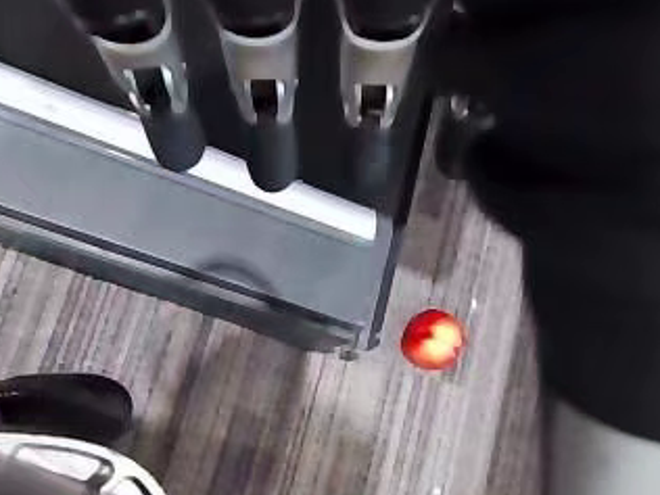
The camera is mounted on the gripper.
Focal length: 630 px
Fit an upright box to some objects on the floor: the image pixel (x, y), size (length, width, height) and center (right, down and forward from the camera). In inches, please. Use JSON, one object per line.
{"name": "red ball", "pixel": [433, 339], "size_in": [2.2, 2.0, 1.9], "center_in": [3.8, 3.6, 24.1]}

